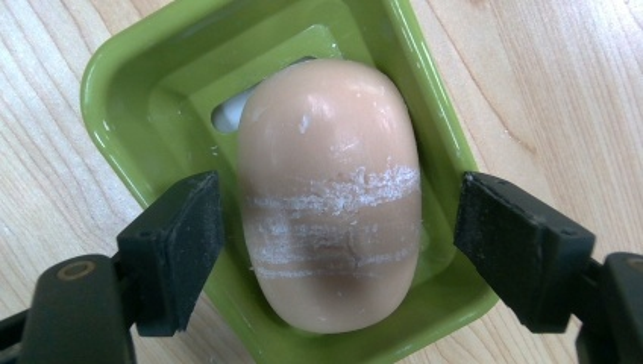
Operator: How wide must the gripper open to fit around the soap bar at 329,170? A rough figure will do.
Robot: 5 cm
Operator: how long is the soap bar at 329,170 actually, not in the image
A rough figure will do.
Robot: 8 cm
